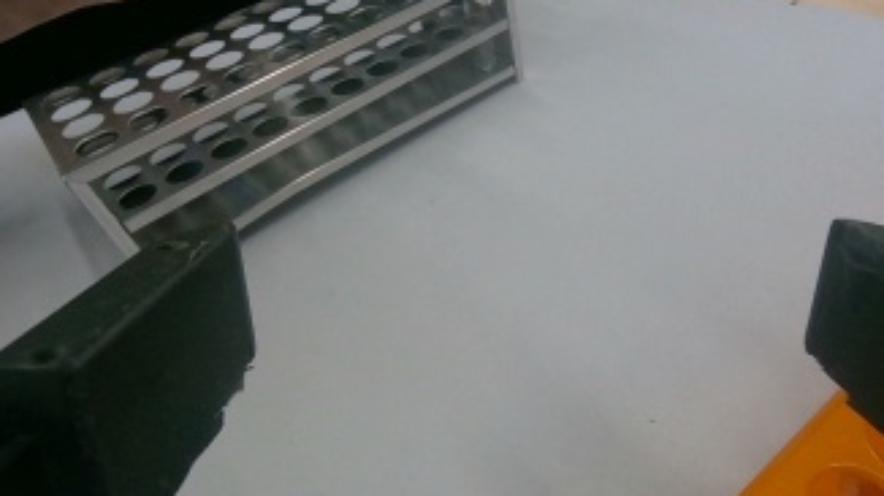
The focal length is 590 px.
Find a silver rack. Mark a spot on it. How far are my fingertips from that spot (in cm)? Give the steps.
Where the fingertips would meet: at (534, 283), depth ≈ 11.2 cm
Silver rack: at (215, 166), depth ≈ 27.9 cm
Ahead = object depth − fingertip depth = 27.9 − 11.2 = 16.7 cm
Right of the fingertips ≈ -13.8 cm
Down from the fingertips ≈ -4.6 cm
Straight-line distance = √(ahead² + right² + down²) = √(16.7² + (-13.8)² + (-4.6)²) = 22.1 cm
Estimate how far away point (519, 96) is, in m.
0.359
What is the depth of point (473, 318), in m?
0.240
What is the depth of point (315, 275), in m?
0.276
